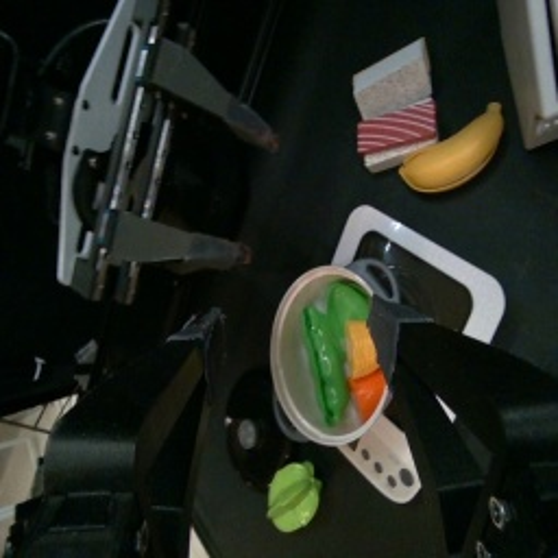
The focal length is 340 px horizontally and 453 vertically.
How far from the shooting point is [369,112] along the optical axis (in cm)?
36.7

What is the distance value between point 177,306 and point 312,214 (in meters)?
0.25

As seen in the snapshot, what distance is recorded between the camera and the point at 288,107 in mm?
466

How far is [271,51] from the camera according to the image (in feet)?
1.63

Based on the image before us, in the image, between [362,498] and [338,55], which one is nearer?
[362,498]

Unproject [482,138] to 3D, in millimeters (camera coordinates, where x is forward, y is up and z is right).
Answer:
(300, 92, 179)

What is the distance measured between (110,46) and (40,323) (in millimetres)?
516

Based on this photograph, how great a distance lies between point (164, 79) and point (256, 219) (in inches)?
10.91

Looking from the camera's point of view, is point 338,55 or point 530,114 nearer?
point 530,114

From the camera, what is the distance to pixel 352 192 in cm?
39.7

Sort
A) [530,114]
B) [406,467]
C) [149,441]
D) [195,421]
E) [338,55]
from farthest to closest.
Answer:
[338,55]
[406,467]
[530,114]
[195,421]
[149,441]

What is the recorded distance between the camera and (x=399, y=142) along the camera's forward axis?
0.34 meters

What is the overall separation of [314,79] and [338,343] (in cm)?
26.5

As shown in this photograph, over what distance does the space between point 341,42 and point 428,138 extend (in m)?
0.17

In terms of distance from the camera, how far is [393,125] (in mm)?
341

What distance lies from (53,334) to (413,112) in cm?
63.0

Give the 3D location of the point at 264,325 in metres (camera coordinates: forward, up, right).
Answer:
(0.453, -0.048, -0.021)

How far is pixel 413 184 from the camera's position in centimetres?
34.0

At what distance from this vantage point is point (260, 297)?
18.21 inches

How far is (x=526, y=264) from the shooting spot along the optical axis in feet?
0.96

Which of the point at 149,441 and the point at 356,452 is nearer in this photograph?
the point at 149,441

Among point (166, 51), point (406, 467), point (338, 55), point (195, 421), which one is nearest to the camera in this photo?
point (195, 421)

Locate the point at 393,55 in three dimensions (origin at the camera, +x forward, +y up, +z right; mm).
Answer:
(343, 168, 114)
